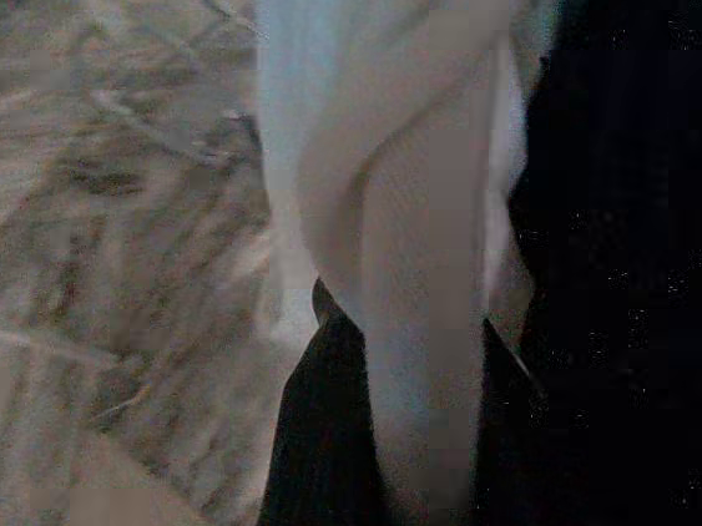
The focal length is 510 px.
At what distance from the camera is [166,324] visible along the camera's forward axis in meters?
0.88

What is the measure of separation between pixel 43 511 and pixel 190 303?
369 mm

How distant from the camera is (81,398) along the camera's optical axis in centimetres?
81.5

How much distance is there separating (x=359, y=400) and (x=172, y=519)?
2.546 ft

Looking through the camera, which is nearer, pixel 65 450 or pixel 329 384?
pixel 329 384

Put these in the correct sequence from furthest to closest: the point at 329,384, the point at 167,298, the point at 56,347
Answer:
the point at 167,298 → the point at 56,347 → the point at 329,384

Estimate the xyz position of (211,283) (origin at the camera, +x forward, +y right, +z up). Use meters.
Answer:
(0.920, -0.252, -0.038)

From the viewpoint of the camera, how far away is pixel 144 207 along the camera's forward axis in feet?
3.36

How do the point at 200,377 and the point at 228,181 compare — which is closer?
the point at 200,377

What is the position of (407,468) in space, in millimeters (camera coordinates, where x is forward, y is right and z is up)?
(57, 6, -23)

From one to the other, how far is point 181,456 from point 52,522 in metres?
0.19

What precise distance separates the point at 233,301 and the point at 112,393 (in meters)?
0.24

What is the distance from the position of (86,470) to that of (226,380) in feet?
0.78

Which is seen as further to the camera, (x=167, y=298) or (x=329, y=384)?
(x=167, y=298)

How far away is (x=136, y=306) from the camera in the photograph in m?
0.90

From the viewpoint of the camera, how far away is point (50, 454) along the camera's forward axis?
0.77 metres

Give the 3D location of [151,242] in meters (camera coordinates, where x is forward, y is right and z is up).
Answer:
(0.975, -0.383, 0.039)

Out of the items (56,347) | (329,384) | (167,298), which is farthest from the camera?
(167,298)

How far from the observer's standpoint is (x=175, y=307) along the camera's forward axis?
0.90m

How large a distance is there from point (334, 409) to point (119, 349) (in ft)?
2.93

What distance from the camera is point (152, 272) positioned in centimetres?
93.7

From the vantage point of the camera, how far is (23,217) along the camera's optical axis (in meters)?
1.02

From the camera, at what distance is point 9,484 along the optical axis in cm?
75.1
